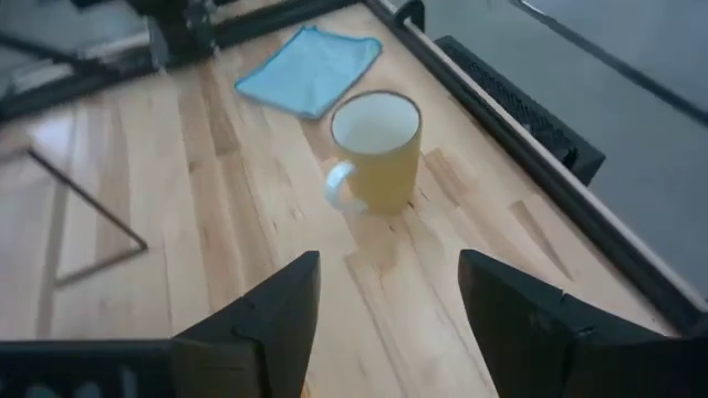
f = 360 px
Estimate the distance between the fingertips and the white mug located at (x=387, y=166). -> About 9.7 in
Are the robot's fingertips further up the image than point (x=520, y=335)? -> Yes
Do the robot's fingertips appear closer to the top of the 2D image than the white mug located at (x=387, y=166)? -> No
